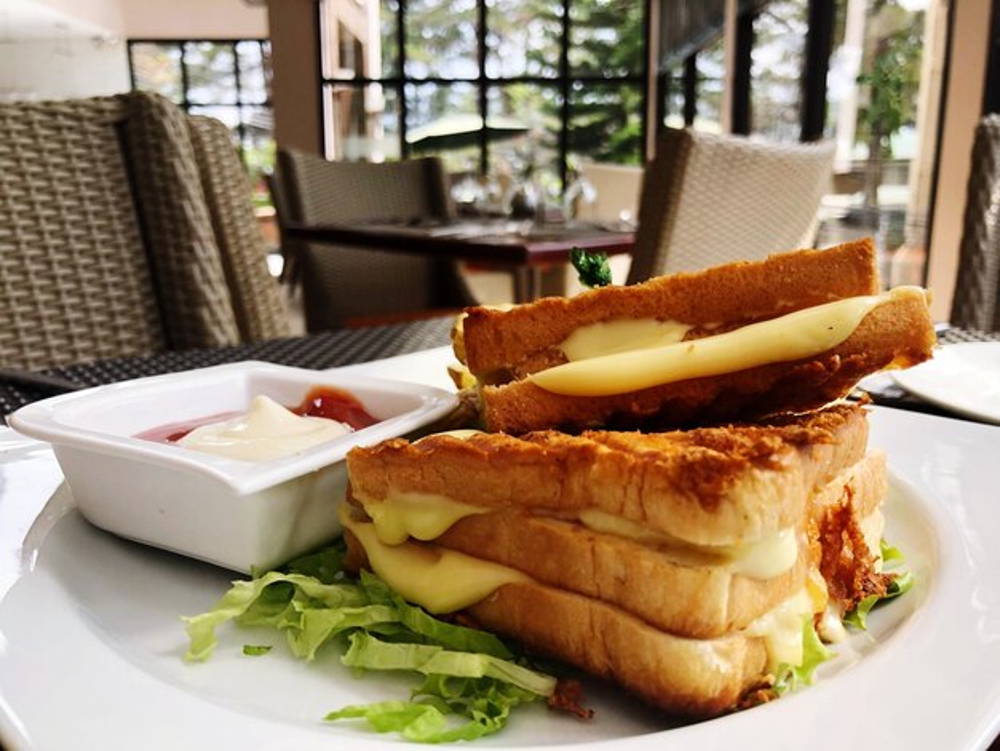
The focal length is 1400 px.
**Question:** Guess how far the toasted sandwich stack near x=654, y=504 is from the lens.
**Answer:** 254 millimeters

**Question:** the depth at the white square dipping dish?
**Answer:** 291 millimeters

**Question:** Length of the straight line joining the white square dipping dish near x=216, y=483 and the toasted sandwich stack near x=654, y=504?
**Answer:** 95 millimeters

